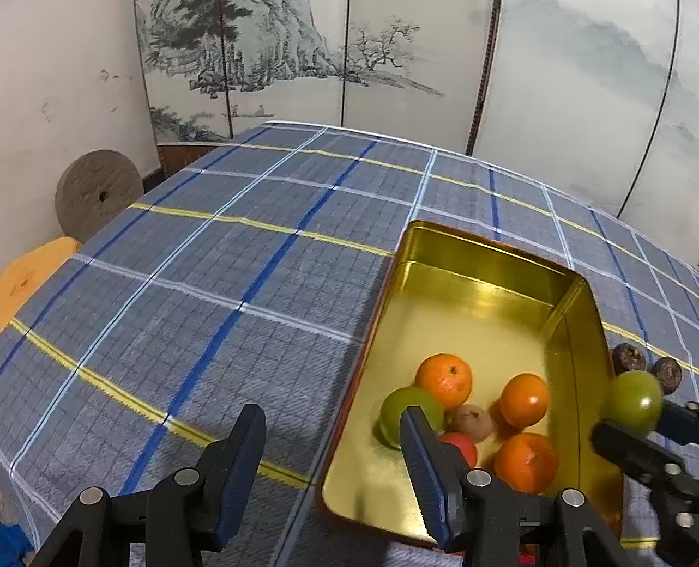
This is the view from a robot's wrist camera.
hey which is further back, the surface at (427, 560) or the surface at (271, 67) The surface at (271, 67).
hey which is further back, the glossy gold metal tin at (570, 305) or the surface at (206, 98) The surface at (206, 98).
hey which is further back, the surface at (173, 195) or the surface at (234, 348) The surface at (173, 195).
